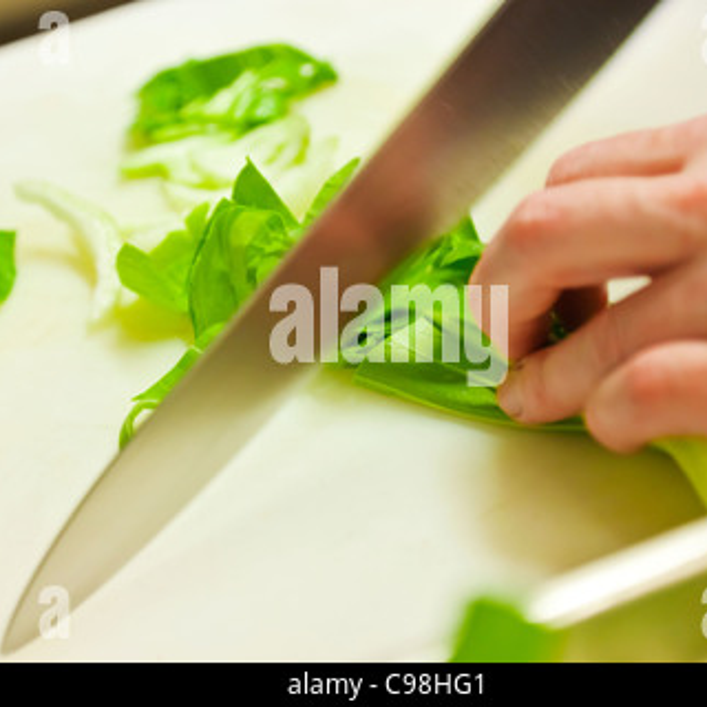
> What is the depth value of the green leaf at 226,93? No need to be exact. Write numbers in words.
six hundred seventy-one millimetres
> Which one is closer up, the white vegetable strip at 89,237 or point 142,458?
point 142,458
> From where this photo was taken, how far away is point 171,127? No need to be exact. Write numbers in words.
six hundred sixty millimetres
> How much extra depth does point 58,85 have over point 100,529? No need to be exact. Write numbers in words.
two hundred four millimetres
